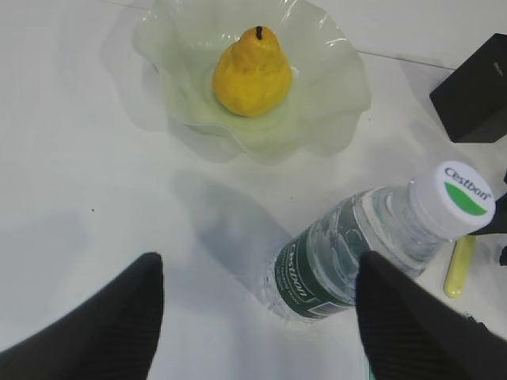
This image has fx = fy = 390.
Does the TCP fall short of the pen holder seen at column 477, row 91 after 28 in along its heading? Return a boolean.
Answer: false
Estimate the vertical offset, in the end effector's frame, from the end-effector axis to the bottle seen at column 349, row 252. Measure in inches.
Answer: down 1.5 in
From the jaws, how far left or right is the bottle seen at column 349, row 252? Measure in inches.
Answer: right 1.9 in
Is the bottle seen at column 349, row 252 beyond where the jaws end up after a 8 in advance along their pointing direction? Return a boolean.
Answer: false
